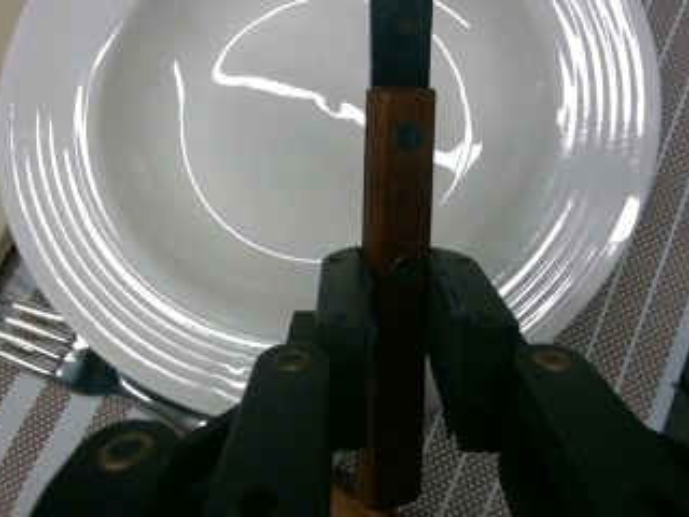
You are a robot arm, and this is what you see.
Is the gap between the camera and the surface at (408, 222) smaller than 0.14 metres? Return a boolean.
true

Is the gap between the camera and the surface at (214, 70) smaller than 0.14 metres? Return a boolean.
false

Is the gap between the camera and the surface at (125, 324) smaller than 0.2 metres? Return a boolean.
true

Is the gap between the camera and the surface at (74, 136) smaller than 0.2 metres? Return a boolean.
true

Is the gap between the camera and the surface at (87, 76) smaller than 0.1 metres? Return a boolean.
false

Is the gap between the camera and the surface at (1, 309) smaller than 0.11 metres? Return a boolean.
false

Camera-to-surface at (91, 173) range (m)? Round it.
approx. 0.16 metres

